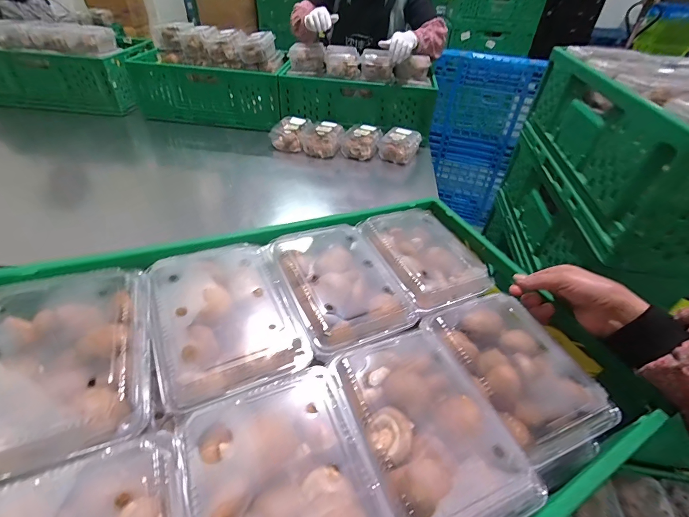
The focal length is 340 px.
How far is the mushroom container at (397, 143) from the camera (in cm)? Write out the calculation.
Edge pixels: (377, 144), (420, 144)
True size ≈ 16.0 cm
Size in the image = 420 − 377 = 43 px
Distance = focal length × true size ÷ size in the image = 340 × 16.0 ÷ 43 = 126.5 cm
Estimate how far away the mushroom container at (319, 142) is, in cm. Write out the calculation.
Edge pixels: (300, 140), (340, 140)
True size ≈ 15.0 cm
Size in the image = 340 − 300 = 40 px
Distance = focal length × true size ÷ size in the image = 340 × 15.0 ÷ 40 = 127.5 cm
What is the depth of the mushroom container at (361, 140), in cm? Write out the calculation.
Edge pixels: (342, 135), (382, 135)
True size ≈ 14.8 cm
Size in the image = 382 − 342 = 40 px
Distance = focal length × true size ÷ size in the image = 340 × 14.8 ÷ 40 = 125.8 cm
